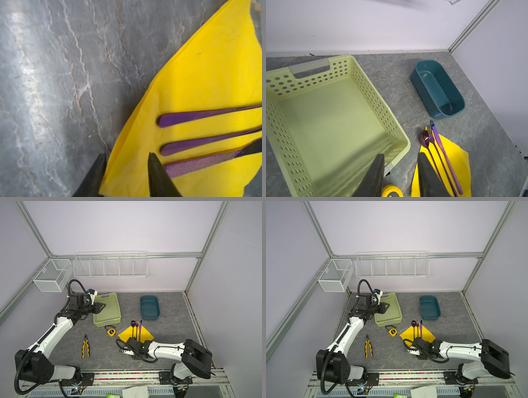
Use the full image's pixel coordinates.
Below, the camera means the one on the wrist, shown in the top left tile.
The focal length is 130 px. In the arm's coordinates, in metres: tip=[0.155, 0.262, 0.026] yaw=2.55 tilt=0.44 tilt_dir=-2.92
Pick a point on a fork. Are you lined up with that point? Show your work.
Fork: pixel (217, 138)
Going straight down, the gripper lands at: (120, 149)
Error right in the image ≈ 0.112 m
Error up in the image ≈ -0.010 m, ignoring height (the point only appears above the landing spot because of the viewpoint)
Image right, in the arm's axes = (cos(yaw), sin(yaw)) = (cos(2.55), sin(2.55)) = (-0.830, 0.558)
Image up, in the arm's axes = (-sin(yaw), cos(yaw)) = (-0.558, -0.830)
Move = error right · image right + error up · image up = 0.112 · (-0.830, 0.558) + (-0.010) · (-0.558, -0.830) = (-0.087, 0.071) m
Target = tip + move = (0.155, 0.262) + (-0.087, 0.071) = (0.068, 0.333) m
Length of the move = √((-0.087)² + 0.071²) = 0.112 m
Lined up (within 0.02 m)? 0.112 ≥ 0.02, so no
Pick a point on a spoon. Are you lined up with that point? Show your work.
Spoon: pixel (217, 112)
Going straight down, the gripper lands at: (120, 149)
Error right in the image ≈ 0.106 m
Error up in the image ≈ 0.020 m
Image right, in the arm's axes = (cos(yaw), sin(yaw)) = (cos(2.55), sin(2.55)) = (-0.830, 0.558)
Image up, in the arm's axes = (-sin(yaw), cos(yaw)) = (-0.558, -0.830)
Move = error right · image right + error up · image up = 0.106 · (-0.830, 0.558) + 0.020 · (-0.558, -0.830) = (-0.099, 0.043) m
Target = tip + move = (0.155, 0.262) + (-0.099, 0.043) = (0.056, 0.305) m
Length of the move = √((-0.099)² + 0.043²) = 0.108 m
Lined up (within 0.02 m)? 0.108 ≥ 0.02, so no
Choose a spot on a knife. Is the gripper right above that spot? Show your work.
Knife: pixel (217, 160)
Going straight down, the gripper lands at: (120, 149)
Error right in the image ≈ 0.115 m
Error up in the image ≈ -0.035 m
Image right, in the arm's axes = (cos(yaw), sin(yaw)) = (cos(2.55), sin(2.55)) = (-0.830, 0.558)
Image up, in the arm's axes = (-sin(yaw), cos(yaw)) = (-0.558, -0.830)
Move = error right · image right + error up · image up = 0.115 · (-0.830, 0.558) + (-0.035) · (-0.558, -0.830) = (-0.076, 0.093) m
Target = tip + move = (0.155, 0.262) + (-0.076, 0.093) = (0.079, 0.355) m
Length of the move = √((-0.076)² + 0.093²) = 0.120 m
Lined up (within 0.02 m)? 0.120 ≥ 0.02, so no
